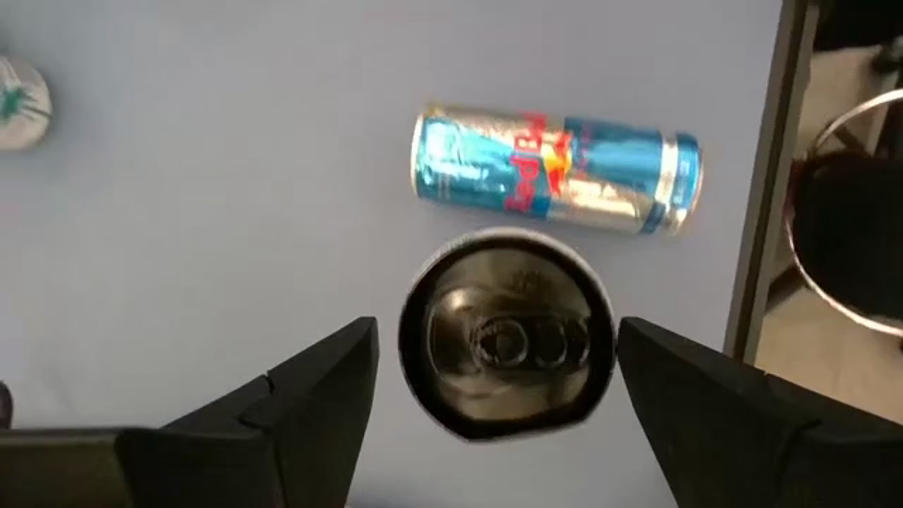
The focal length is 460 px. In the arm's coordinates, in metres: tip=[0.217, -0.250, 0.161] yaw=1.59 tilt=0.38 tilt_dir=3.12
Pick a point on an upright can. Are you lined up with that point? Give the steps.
Upright can: at (504, 336)
Going straight down, the gripper lands at: (495, 333)
Error right in the picture ≈ 0.003 m
Error up in the picture ≈ -0.001 m
Picture right, in the arm's axes = (cos(yaw), sin(yaw)) = (cos(1.59), sin(1.59)) = (-0.019, 1.000)
Picture up, in the arm's axes = (-sin(yaw), cos(yaw)) = (-1.000, -0.019)
Move = error right × picture right + error up × picture up = 0.003 × (-0.019, 1.000) + (-0.001) × (-1.000, -0.019) = (0.001, 0.003) m
Goal = tip + move = (0.217, -0.250) + (0.001, 0.003) = (0.218, -0.247) m
Length of the move = √(0.001² + 0.003²) = 0.003 m
Lined up (within 0.02 m)? 0.003 < 0.02, so yes
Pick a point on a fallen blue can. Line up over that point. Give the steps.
Fallen blue can: at (556, 168)
Going straight down, the gripper lands at: (495, 333)
Error right in the picture ≈ 0.039 m
Error up in the picture ≈ 0.065 m
Picture right, in the arm's axes = (cos(yaw), sin(yaw)) = (cos(1.59), sin(1.59)) = (-0.019, 1.000)
Picture up, in the arm's axes = (-sin(yaw), cos(yaw)) = (-1.000, -0.019)
Move = error right × picture right + error up × picture up = 0.039 × (-0.019, 1.000) + 0.065 × (-1.000, -0.019) = (-0.066, 0.038) m
Goal = tip + move = (0.217, -0.250) + (-0.066, 0.038) = (0.151, -0.212) m
Length of the move = √((-0.066)² + 0.038²) = 0.076 m
Already lined up (within 0.02 m)? 0.076 ≥ 0.02, so no
